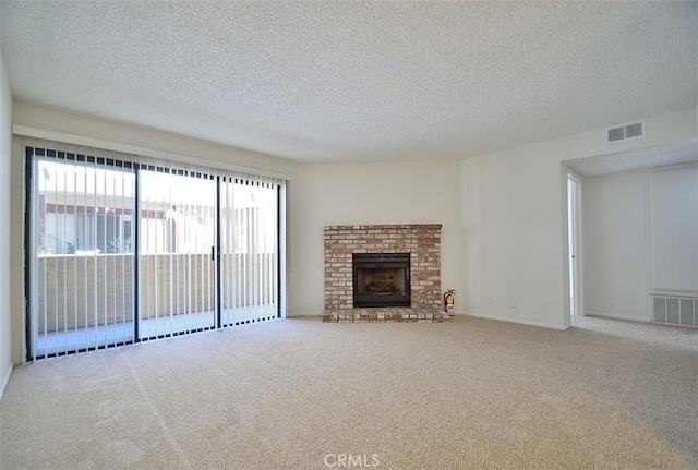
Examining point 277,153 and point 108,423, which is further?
point 277,153

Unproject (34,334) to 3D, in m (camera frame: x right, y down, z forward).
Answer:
(-2.97, 0.94, 3.20)

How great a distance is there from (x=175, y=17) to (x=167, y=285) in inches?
118

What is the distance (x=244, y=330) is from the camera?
174 inches

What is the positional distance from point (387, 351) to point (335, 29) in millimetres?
2840

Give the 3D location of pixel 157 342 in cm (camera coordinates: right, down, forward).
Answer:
(-216, 122, 383)

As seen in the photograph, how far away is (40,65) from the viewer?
2.53 m

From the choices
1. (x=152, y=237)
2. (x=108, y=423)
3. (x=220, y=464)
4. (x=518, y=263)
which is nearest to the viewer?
(x=220, y=464)

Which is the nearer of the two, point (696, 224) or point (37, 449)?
point (37, 449)

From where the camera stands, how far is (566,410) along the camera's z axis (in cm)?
218

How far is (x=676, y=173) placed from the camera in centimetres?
464

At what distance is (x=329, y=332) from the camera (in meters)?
4.27

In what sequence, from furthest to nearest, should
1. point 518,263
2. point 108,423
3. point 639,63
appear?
point 518,263, point 639,63, point 108,423

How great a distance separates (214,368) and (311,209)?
3.02 metres

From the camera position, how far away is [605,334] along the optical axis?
4.12 meters

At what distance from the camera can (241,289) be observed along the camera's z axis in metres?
4.77

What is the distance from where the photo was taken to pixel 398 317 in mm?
4855

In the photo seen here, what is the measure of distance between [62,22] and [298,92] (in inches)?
62.3

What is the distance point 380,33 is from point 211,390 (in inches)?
110

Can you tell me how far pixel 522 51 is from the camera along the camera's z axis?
7.80ft

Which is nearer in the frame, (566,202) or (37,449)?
(37,449)

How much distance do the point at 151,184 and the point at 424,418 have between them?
3.77 metres

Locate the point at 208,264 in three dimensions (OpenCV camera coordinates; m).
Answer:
(-1.83, 0.38, 4.42)
